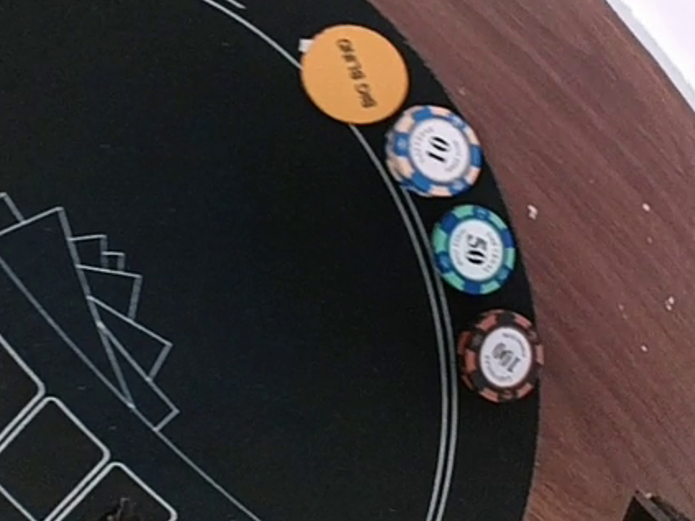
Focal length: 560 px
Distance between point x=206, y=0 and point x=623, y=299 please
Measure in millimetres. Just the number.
261
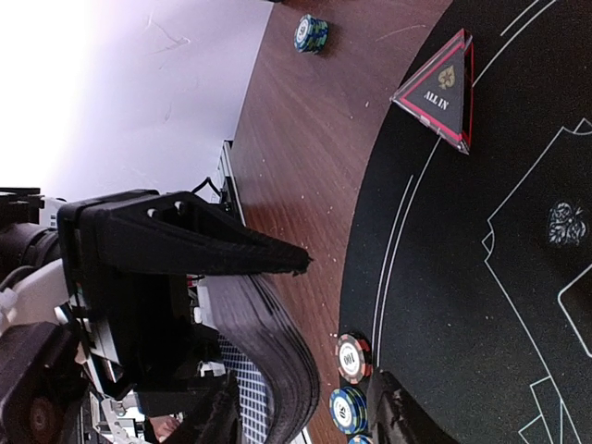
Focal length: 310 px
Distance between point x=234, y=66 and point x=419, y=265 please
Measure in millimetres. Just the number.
549
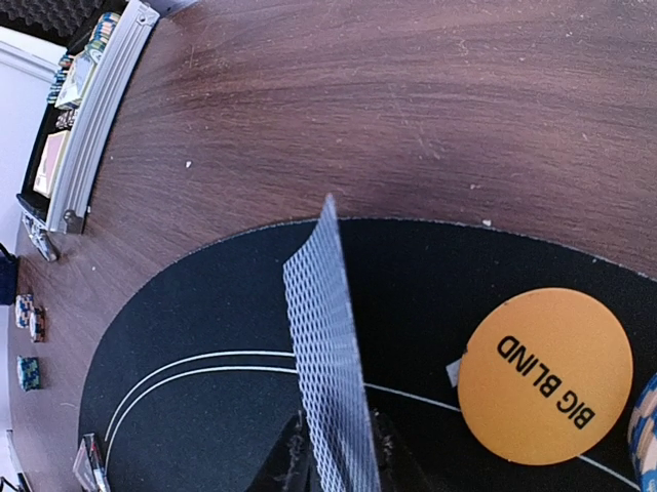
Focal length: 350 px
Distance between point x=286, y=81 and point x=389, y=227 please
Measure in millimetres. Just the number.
85
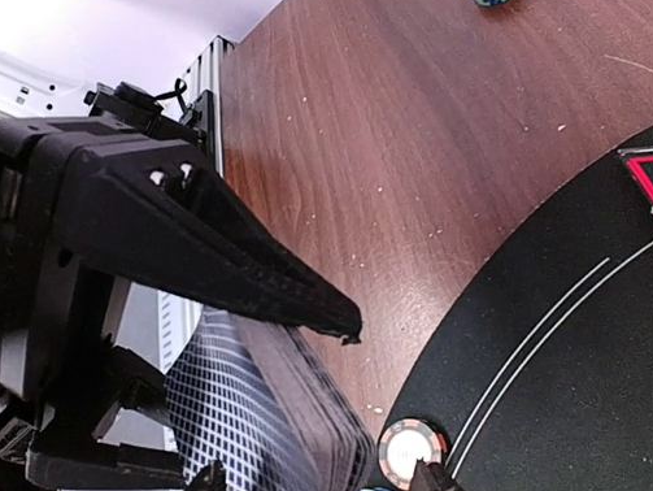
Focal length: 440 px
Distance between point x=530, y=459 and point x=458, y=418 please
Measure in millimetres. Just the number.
44
